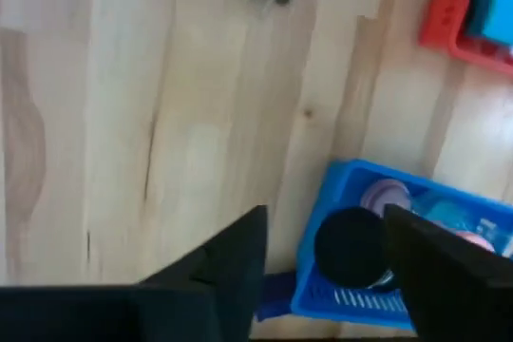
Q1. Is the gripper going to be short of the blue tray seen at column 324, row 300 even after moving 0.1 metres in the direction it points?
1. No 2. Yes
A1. 1

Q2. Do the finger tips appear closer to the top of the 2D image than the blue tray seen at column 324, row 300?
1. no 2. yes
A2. 2

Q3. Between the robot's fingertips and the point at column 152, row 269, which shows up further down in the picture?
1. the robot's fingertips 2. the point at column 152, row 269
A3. 2

